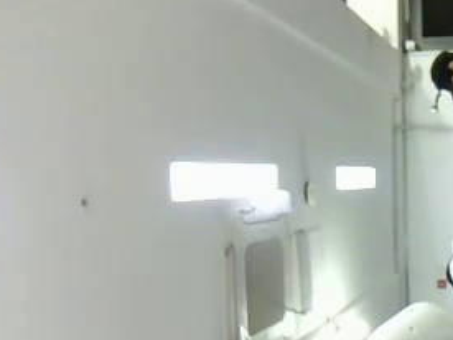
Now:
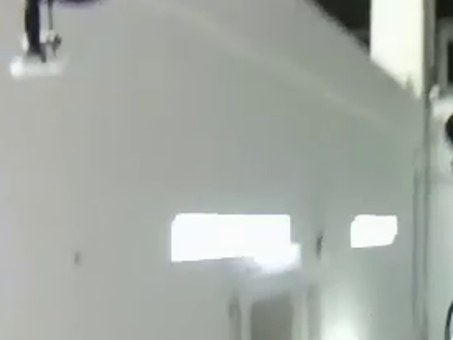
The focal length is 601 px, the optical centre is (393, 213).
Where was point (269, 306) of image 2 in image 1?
[262, 249]
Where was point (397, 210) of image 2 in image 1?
[377, 157]
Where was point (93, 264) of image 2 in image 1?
[97, 209]
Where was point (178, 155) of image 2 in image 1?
[174, 103]
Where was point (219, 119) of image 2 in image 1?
[211, 68]
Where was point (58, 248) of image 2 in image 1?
[65, 193]
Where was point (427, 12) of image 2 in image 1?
out of view
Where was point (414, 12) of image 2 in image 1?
out of view
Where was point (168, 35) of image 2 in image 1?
out of view
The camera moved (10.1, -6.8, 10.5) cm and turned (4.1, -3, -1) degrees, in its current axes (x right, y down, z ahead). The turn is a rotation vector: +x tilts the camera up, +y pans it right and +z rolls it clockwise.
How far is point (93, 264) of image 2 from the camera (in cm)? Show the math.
In image 1: (97, 209)
Lens distortion: too large to triangulate
Depth ≈ 203.0 cm
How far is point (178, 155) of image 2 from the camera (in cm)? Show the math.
In image 1: (174, 103)
Lens distortion: too large to triangulate
Depth ≈ 255.8 cm
